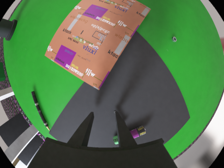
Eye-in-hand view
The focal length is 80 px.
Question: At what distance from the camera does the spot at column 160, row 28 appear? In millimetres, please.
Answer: 104 mm

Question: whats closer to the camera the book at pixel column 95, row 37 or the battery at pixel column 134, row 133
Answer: The book

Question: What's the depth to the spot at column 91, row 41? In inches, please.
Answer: 3.8 in

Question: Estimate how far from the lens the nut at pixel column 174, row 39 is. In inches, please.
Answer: 4.1 in

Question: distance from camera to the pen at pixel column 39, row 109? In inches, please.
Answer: 4.9 in

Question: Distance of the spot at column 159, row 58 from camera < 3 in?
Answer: No

